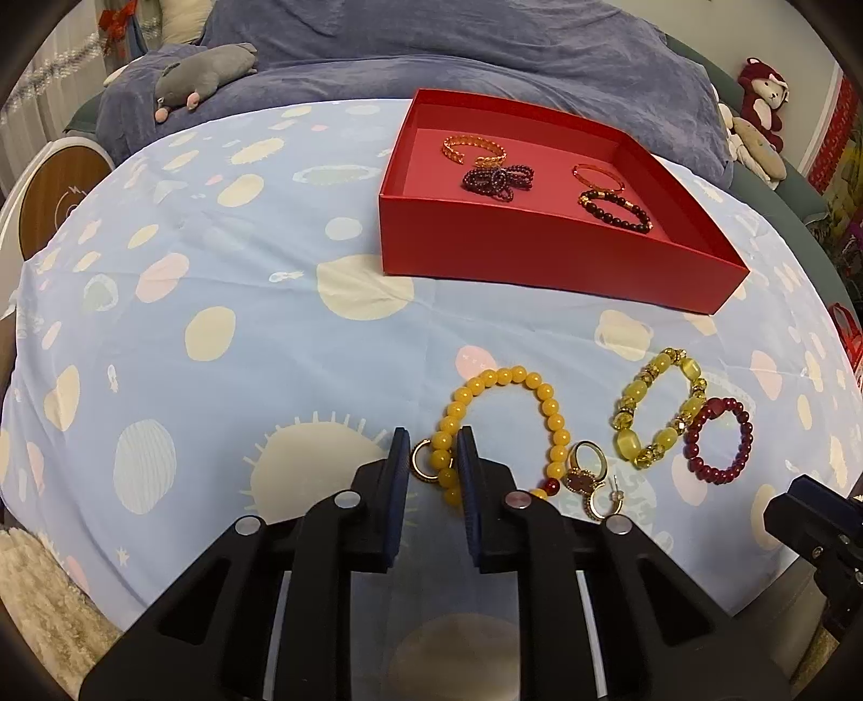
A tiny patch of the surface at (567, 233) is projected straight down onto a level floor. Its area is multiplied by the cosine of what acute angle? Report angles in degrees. about 89 deg
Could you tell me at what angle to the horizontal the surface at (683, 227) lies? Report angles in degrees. about 90 deg
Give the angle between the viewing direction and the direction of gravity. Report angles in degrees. about 33 deg
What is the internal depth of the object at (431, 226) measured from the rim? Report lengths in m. about 0.048 m
